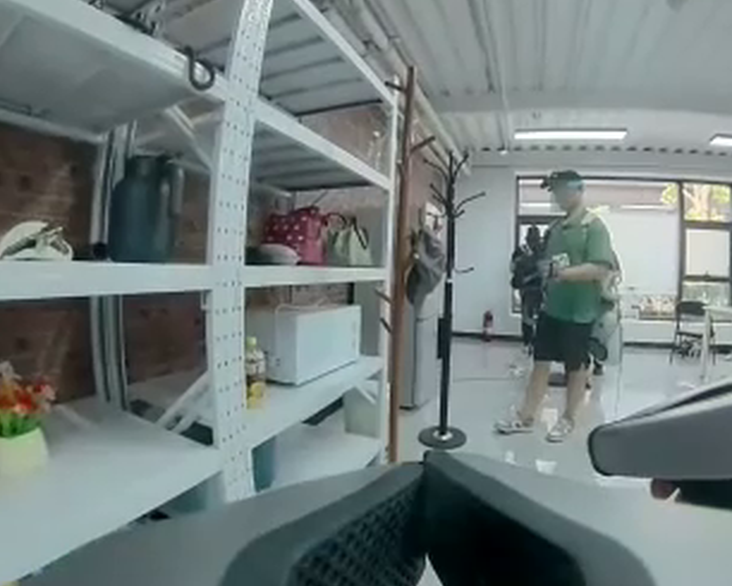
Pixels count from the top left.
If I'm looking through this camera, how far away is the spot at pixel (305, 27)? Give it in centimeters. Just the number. 106.6
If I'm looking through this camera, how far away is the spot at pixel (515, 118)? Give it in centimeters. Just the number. 373.8
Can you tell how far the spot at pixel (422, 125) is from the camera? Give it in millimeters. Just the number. 3380
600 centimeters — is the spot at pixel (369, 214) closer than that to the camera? Yes
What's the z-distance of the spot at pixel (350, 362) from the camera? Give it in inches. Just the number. 60.8
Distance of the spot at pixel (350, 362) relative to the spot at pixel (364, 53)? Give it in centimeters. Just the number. 196.8
